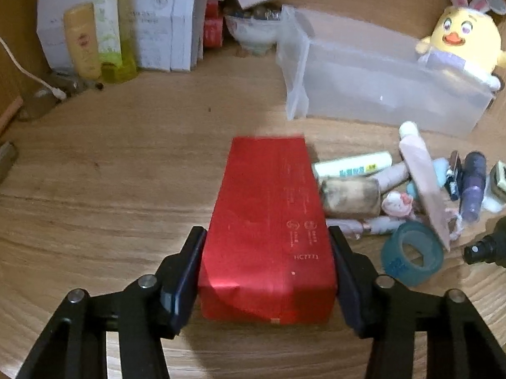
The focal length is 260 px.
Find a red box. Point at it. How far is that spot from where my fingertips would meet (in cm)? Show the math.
Where the fingertips would meet: at (266, 234), depth ≈ 13.1 cm
Red box: at (267, 262), depth ≈ 9.3 cm
Forward = object depth - fingertip depth = 9.3 - 13.1 = -3.8 cm
Right of the fingertips ≈ 0.1 cm
Down from the fingertips ≈ 0.1 cm
Straight-line distance = sqrt(forward^2 + right^2 + down^2) = sqrt((-3.8)^2 + 0.1^2 + 0.1^2) = 3.8 cm
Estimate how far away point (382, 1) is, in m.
0.367
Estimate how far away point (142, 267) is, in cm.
12.2
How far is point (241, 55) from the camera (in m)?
0.334
